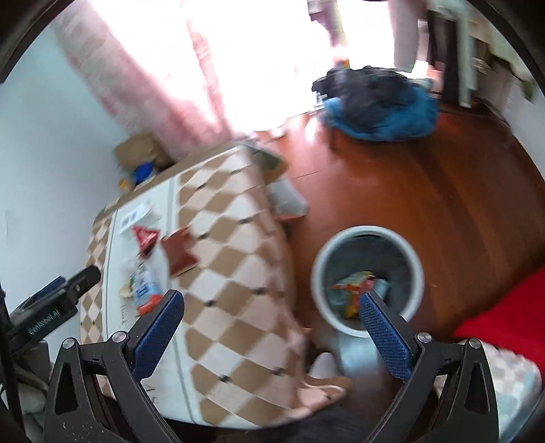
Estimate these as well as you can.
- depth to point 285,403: 21.6 cm.
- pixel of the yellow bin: Not in frame.
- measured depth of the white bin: 37.2 cm.
